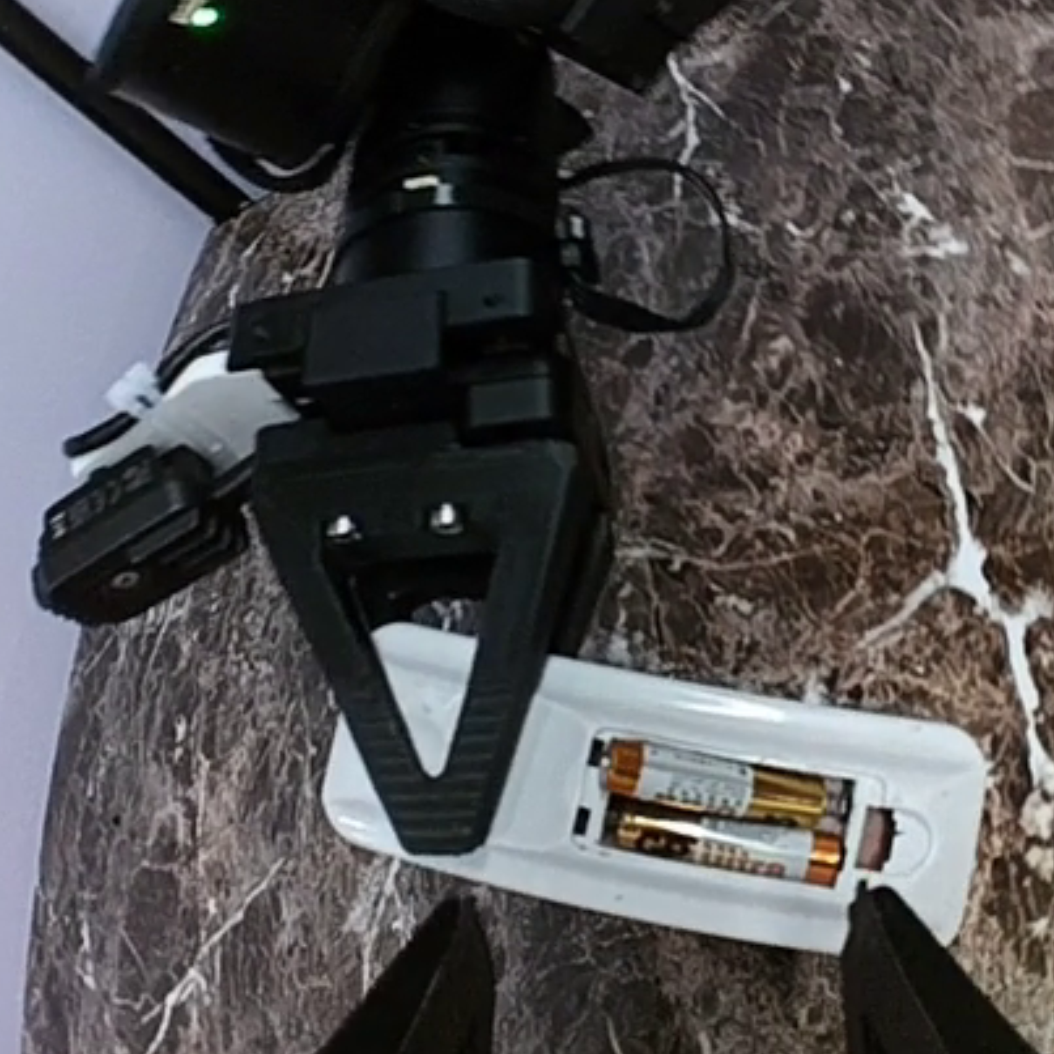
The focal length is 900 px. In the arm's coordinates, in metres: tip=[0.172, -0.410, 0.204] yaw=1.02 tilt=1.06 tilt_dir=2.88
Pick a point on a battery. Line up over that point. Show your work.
Battery: pixel (759, 848)
Where the gripper would land: (953, 933)
Offset right in the image: about -0.014 m
Offset up in the image: about 0.019 m
Image right, in the arm's axes = (cos(yaw), sin(yaw)) = (cos(1.02), sin(1.02)) = (0.523, 0.852)
Image up, in the arm's axes = (-sin(yaw), cos(yaw)) = (-0.852, 0.523)
Move = offset right * image right + offset up * image up = -0.014 * (0.523, 0.852) + 0.019 * (-0.852, 0.523) = (-0.024, -0.002) m
New position = tip + move = (0.172, -0.410) + (-0.024, -0.002) = (0.148, -0.412) m
Length of the move = sqrt((-0.024)^2 + (-0.002)^2) = 0.024 m
Lined up to begin with (within 0.02 m)? 0.024 >= 0.02, so no
